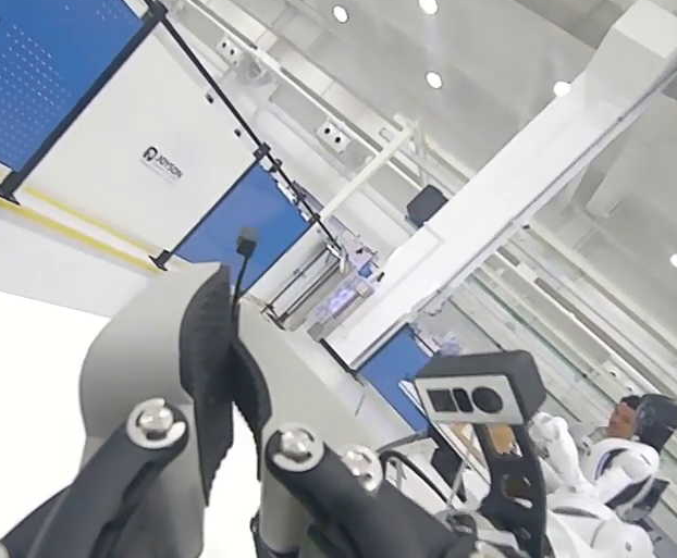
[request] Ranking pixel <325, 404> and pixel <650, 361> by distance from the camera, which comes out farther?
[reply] pixel <650, 361>
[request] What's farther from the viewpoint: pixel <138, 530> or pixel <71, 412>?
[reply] pixel <71, 412>
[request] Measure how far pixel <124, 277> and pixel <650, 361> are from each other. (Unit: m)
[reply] 5.42 m
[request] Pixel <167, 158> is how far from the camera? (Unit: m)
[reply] 2.91 m
